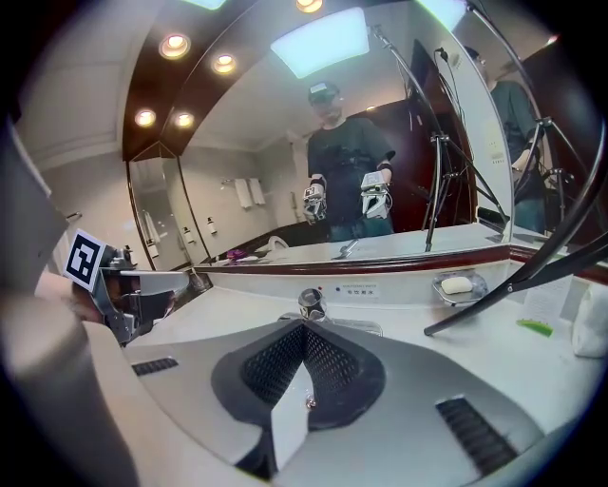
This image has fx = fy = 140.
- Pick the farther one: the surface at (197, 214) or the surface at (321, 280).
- Of the two, the surface at (197, 214) and the surface at (321, 280), the farther is the surface at (197, 214).
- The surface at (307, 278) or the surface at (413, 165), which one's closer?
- Comparing the surface at (413, 165) and the surface at (307, 278), the smaller distance from the camera belongs to the surface at (307, 278).
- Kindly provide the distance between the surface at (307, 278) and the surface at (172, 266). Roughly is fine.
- As the crow flies, the surface at (307, 278) to the surface at (172, 266) is 1401 mm.
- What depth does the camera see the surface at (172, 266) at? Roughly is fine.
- From the viewpoint of this photo, the surface at (172, 266) is 1046 mm away.
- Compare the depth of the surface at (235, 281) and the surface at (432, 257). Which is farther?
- For the surface at (235, 281) versus the surface at (432, 257), the deeper object is the surface at (235, 281).
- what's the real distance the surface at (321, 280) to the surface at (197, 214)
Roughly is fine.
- Going straight from the surface at (321, 280) to the surface at (197, 214) covers 1454 mm.
